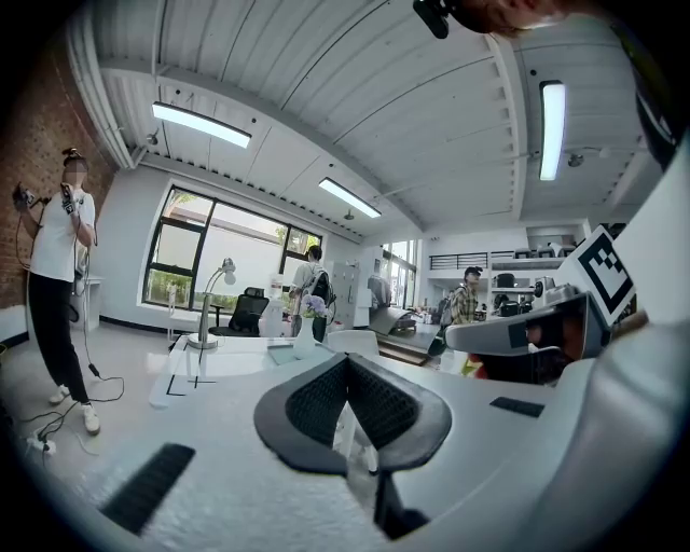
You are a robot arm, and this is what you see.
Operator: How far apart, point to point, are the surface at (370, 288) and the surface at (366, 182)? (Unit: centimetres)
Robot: ~305.0 centimetres
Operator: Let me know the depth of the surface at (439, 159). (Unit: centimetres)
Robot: ~161.4 centimetres
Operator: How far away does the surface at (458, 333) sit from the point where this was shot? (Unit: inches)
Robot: ~4.4 inches
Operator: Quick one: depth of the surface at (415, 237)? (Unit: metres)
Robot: ~3.594 metres
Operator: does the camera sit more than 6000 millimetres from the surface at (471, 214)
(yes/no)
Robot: no
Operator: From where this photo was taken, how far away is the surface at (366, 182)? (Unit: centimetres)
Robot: ~207.2 centimetres
